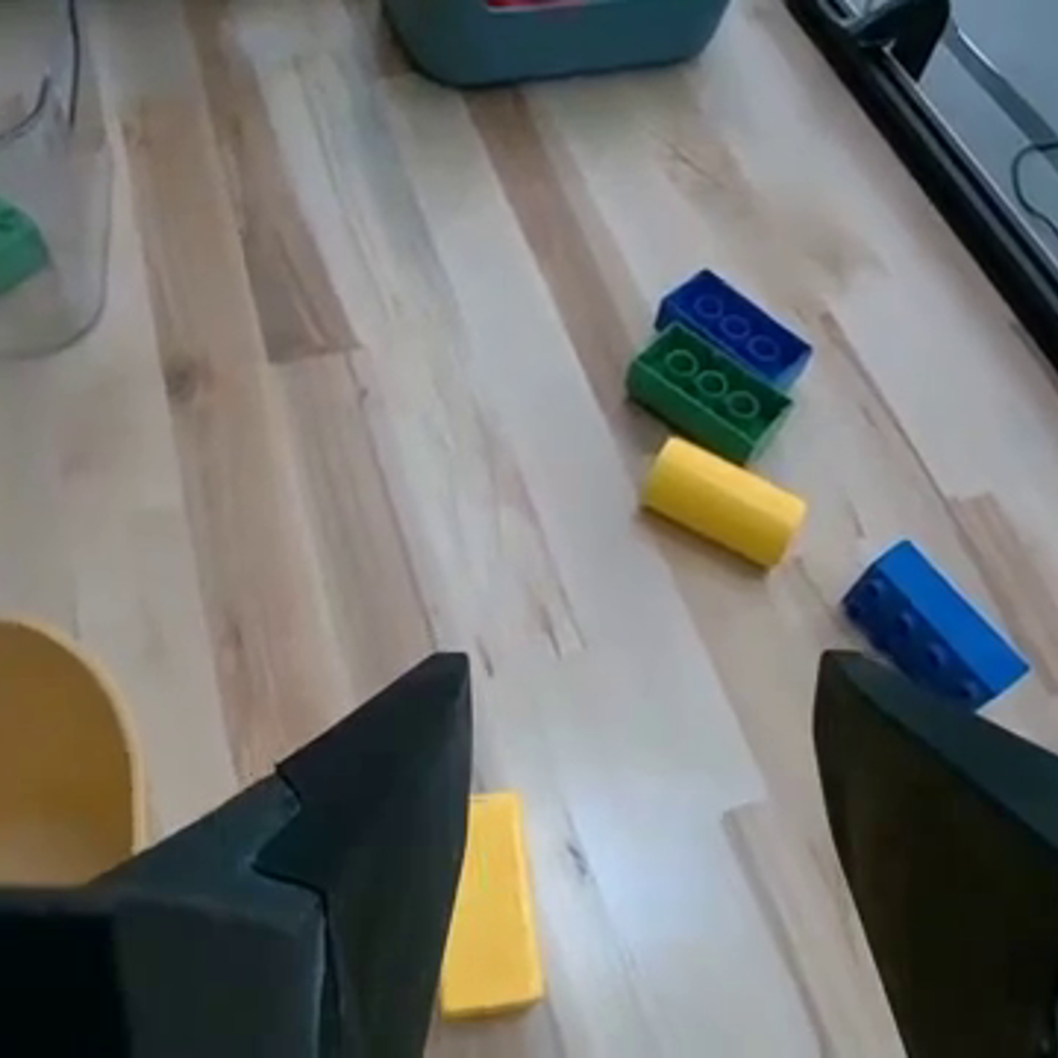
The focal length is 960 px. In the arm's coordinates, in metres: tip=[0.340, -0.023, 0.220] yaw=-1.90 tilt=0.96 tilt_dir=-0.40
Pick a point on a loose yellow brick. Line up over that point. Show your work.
Loose yellow brick: at (489, 900)
Where the gripper would land: (519, 983)
Offset right in the image ≈ -0.010 m
Offset up in the image ≈ 0.022 m
Image right, in the arm's axes = (cos(yaw), sin(yaw)) = (cos(-1.90), sin(-1.90)) = (-0.323, -0.946)
Image up, in the arm's axes = (-sin(yaw), cos(yaw)) = (0.946, -0.323)
Move = offset right · image right + offset up · image up = -0.010 · (-0.323, -0.946) + 0.022 · (0.946, -0.323) = (0.024, 0.002) m
Target = tip + move = (0.340, -0.023) + (0.024, 0.002) = (0.364, -0.021) m
Distance to move = √(0.024² + 0.002²) = 0.024 m
Lined up already (within 0.02 m)? 0.024 ≥ 0.02, so no
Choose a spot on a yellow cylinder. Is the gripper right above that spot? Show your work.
Yellow cylinder: at (727, 504)
Where the gripper would land: (519, 983)
Offset right in the image ≈ 0.078 m
Offset up in the image ≈ 0.171 m
Image right, in the arm's axes = (cos(yaw), sin(yaw)) = (cos(-1.90), sin(-1.90)) = (-0.323, -0.946)
Image up, in the arm's axes = (-sin(yaw), cos(yaw)) = (0.946, -0.323)
Move = offset right · image right + offset up · image up = 0.078 · (-0.323, -0.946) + 0.171 · (0.946, -0.323) = (0.137, -0.129) m
Target = tip + move = (0.340, -0.023) + (0.137, -0.129) = (0.477, -0.152) m
Distance to move = √(0.137² + (-0.129)²) = 0.188 m
Lined up (within 0.02 m)? 0.188 ≥ 0.02, so no
